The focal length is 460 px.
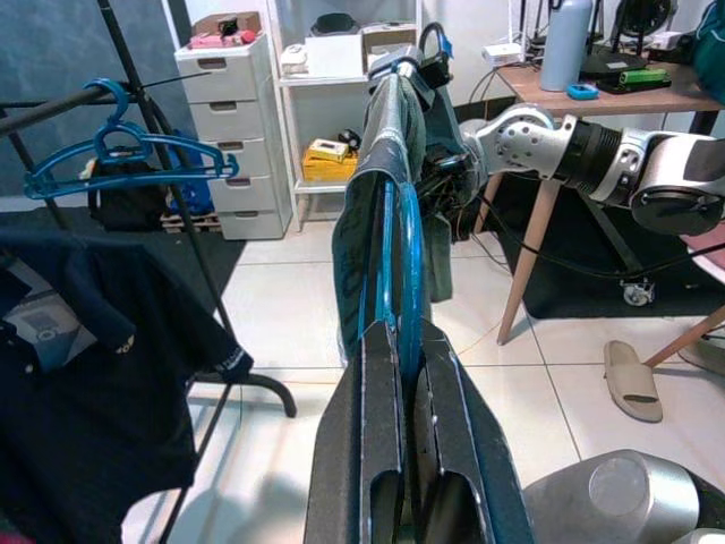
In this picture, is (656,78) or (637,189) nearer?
(637,189)

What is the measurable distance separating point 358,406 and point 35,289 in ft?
2.022

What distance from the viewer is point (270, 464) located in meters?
1.088

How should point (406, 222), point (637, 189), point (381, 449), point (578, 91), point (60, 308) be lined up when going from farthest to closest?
1. point (578, 91)
2. point (60, 308)
3. point (637, 189)
4. point (406, 222)
5. point (381, 449)

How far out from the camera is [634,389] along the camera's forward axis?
1.157m

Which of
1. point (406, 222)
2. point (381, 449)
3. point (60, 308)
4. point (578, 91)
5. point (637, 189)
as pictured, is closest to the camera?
point (381, 449)

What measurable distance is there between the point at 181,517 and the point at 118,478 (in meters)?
0.362

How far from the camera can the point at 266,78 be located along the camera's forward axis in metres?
1.648

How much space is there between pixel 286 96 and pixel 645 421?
150.7 centimetres

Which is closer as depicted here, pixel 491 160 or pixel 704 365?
pixel 491 160

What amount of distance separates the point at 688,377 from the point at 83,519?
1358mm

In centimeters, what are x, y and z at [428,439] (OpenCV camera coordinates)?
(1.0, 2.6, 7.0)

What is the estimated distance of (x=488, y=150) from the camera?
15.77 inches

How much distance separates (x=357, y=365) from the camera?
0.081 metres

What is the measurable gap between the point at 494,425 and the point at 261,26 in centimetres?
190.4

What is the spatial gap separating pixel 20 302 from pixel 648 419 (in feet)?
4.104

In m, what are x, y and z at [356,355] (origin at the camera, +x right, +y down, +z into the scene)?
(-0.002, 0.016, 0.083)

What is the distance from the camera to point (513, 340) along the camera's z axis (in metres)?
1.347

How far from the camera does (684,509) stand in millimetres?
303

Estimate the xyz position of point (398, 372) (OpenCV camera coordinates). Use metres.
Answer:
(0.006, 0.018, 0.079)

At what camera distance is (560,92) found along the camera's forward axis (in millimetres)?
1014

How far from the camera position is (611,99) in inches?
38.57

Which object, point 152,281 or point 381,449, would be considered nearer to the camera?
point 381,449
